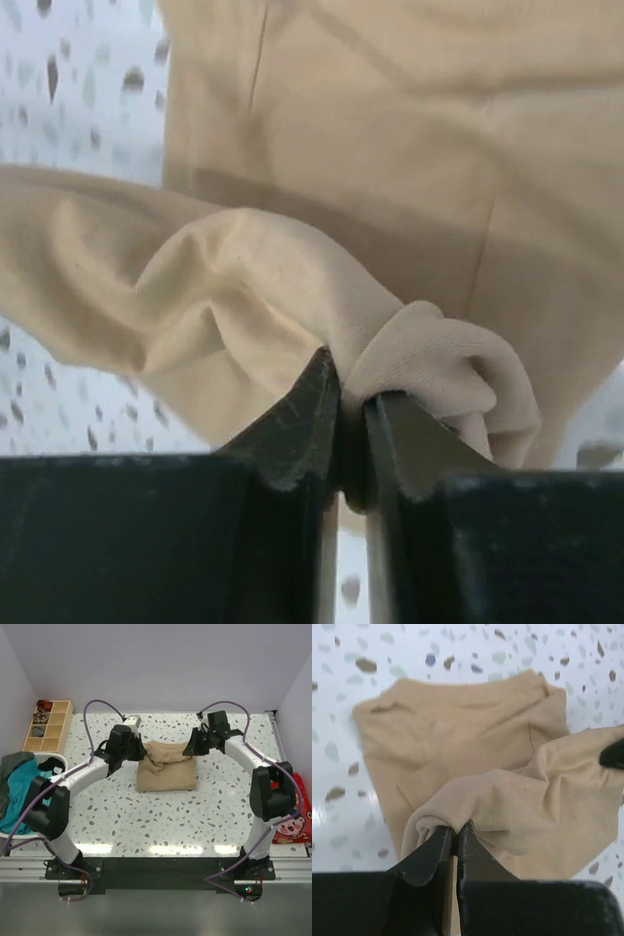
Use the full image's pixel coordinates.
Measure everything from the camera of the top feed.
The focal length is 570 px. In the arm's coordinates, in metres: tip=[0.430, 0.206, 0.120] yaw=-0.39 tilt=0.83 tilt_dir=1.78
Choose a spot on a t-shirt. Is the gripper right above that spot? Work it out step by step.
T-shirt: pixel (461, 110)
Where the gripper would land: (475, 294)
Gap right in the picture ≈ -0.008 m
Gap up in the picture ≈ 0.070 m
Picture right, in the arm's axes = (cos(yaw), sin(yaw)) = (cos(-0.39), sin(-0.39)) = (0.925, -0.380)
Picture up, in the arm's axes = (-sin(yaw), cos(yaw)) = (0.380, 0.925)
Move = gap right · picture right + gap up · picture up = -0.008 · (0.925, -0.380) + 0.070 · (0.380, 0.925) = (0.019, 0.068) m
Goal = tip + move = (0.430, 0.206) + (0.019, 0.068) = (0.449, 0.274) m
Distance to move = √(0.019² + 0.068²) = 0.071 m
Lined up (within 0.02 m)? 0.071 ≥ 0.02, so no
